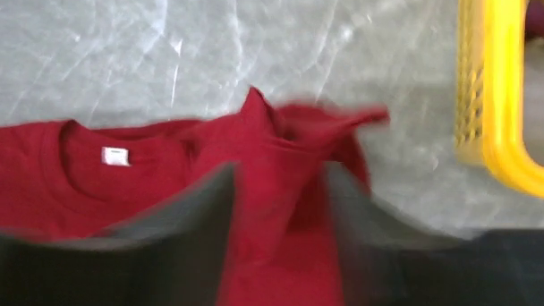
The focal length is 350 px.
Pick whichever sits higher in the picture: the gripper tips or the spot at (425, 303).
the gripper tips
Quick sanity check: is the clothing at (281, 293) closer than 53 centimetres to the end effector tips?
yes
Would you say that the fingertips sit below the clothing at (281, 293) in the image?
no
